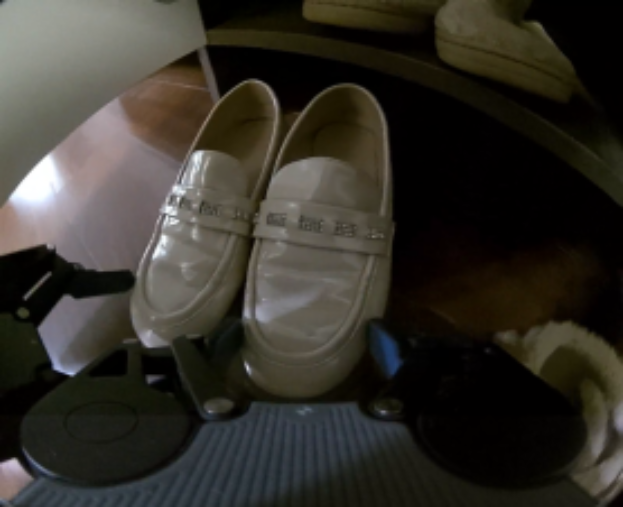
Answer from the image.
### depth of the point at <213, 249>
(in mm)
169

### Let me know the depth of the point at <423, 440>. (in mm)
44

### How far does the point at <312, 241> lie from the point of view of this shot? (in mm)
140

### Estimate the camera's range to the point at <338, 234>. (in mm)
139

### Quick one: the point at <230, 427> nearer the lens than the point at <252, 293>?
Yes.

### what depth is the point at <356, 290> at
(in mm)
134

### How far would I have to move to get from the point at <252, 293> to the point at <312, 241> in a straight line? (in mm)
39

